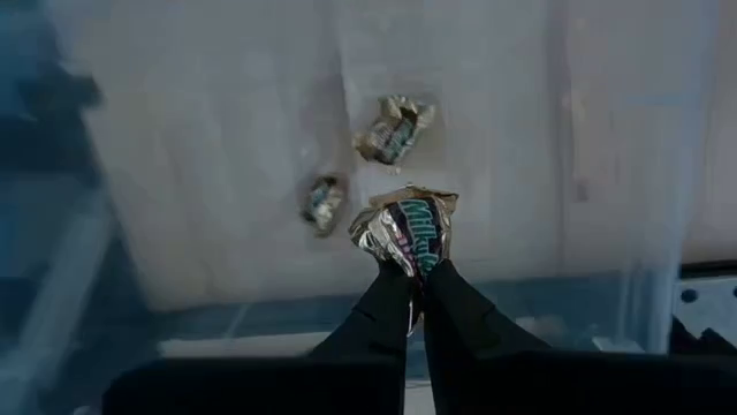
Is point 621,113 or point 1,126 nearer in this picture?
point 621,113

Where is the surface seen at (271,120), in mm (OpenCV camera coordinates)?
(-70, -62, 259)

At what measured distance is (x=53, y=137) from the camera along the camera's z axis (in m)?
0.279

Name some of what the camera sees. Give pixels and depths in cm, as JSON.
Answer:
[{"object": "gold-foil candy", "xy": [405, 232], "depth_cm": 10.4}]

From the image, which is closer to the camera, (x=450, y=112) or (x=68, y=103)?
(x=450, y=112)

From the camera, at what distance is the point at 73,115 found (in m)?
0.273

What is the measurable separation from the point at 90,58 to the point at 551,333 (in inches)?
15.16

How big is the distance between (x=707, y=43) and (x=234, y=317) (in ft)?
1.215

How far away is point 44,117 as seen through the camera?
0.902ft

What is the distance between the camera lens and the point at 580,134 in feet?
0.796

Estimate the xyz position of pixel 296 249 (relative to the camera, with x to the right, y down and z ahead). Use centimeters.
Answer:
(-5.7, 3.0, 28.6)

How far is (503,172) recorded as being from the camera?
0.254 meters

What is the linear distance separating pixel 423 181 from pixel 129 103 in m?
0.217

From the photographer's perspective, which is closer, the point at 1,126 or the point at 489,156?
the point at 489,156

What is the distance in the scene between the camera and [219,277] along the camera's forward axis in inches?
11.78

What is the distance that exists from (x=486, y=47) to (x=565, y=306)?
0.189 metres

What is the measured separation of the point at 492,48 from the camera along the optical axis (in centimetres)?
23.3

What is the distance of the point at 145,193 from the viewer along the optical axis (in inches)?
11.21
